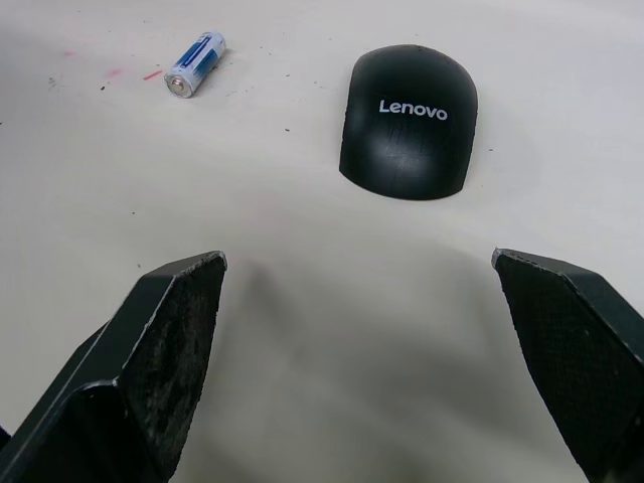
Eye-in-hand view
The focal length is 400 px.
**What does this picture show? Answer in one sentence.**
A black Lenovo-branded cover and a small battery lie on a pale surface in front of two dark gripper fingers.

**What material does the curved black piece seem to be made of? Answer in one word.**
Plastic

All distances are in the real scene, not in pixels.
**Could you work out the distance between point (534, 285) and point (403, 256)?**
Approximately 4.6 centimeters

**If you measured from the camera, would point (403, 256) or point (203, 354) be closer?**
Point (203, 354)

**How far back from the lens is the glossy black mouse cover near (408, 121)?**
Approximately 14.2 centimeters

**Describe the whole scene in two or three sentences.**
Two dark gripper fingers reach in from the lower left and lower right over a whitish surface with small dark specks and a few reddish marks. Beyond them lie a curved black piece with light Lenovo lettering and, to its left, a blue and white cylindrical battery. Soft shadows fall on the surface between the fingers.

**I need the actual distance from the glossy black mouse cover near (408, 121) to point (293, 348), not the on-screen one.**
Approximately 9.0 centimeters

